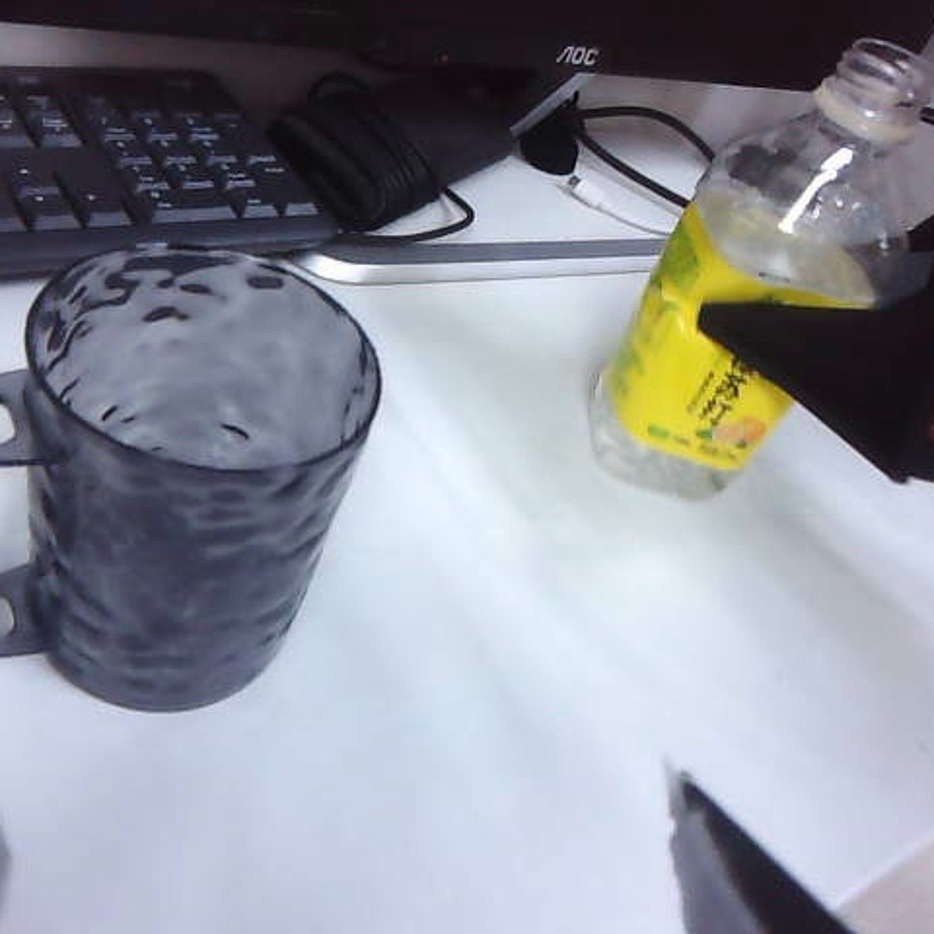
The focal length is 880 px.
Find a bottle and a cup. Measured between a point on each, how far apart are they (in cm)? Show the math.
Bottle: at (792, 218), depth ≈ 28.8 cm
Cup: at (191, 403), depth ≈ 20.6 cm
Offset across the image ≈ 18.6 cm
Depth offset = 28.8 − 20.6 = 8.2 cm
Total distance = √(offset across the image² + depth offset²) = √(18.6² + 8.2²) = 20.3 cm
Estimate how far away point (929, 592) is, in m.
0.375
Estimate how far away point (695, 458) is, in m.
0.347
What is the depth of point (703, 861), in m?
0.085
